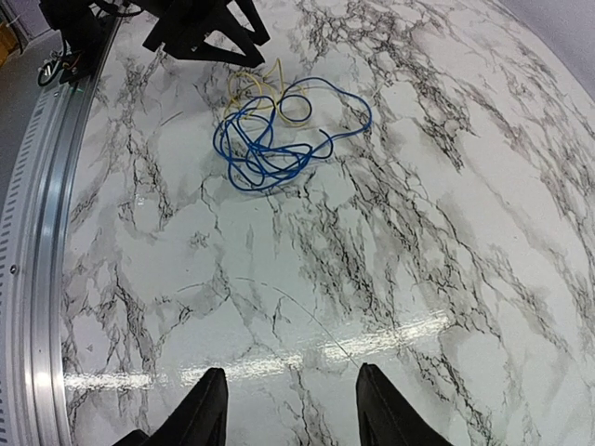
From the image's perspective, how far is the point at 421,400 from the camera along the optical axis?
18.8 cm

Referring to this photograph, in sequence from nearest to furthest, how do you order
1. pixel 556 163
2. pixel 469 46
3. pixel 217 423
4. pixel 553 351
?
pixel 217 423, pixel 553 351, pixel 556 163, pixel 469 46

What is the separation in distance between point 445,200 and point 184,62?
341mm

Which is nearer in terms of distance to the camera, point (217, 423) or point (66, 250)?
point (217, 423)

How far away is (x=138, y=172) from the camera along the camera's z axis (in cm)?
28.8

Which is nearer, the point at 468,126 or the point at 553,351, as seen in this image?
the point at 553,351

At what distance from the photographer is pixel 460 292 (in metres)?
0.218

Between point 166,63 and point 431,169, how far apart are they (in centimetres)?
34.3

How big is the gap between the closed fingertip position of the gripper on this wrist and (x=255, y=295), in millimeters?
140

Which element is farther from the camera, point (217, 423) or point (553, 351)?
point (553, 351)

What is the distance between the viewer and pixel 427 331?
209 millimetres

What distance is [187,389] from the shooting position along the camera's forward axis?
7.97 inches

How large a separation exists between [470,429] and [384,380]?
17.7cm

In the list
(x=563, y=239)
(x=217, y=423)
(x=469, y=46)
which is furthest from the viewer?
(x=469, y=46)

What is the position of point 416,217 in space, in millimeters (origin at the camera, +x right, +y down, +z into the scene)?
(103, -2, 247)

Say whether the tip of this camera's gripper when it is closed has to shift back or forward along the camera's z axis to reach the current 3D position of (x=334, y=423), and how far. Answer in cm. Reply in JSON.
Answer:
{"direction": "forward", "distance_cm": 9.4}

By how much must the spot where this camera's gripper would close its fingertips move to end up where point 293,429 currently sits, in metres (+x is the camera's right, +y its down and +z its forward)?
(0.001, 0.091, 0.093)

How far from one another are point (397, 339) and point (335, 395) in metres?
0.059

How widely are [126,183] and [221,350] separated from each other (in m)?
0.183

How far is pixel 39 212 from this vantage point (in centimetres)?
28.3

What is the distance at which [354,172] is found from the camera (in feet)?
0.884

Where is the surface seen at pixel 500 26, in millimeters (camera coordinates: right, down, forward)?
(344, -316, 377)

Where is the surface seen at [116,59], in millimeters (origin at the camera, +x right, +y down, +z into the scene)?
(-257, -238, 388)

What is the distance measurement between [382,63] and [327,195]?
0.192m

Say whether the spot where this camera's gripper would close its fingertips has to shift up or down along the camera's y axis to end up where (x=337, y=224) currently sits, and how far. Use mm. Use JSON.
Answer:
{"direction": "up", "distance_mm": 49}

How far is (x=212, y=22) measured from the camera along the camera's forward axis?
216 millimetres

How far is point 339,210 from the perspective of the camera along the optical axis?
0.255 metres
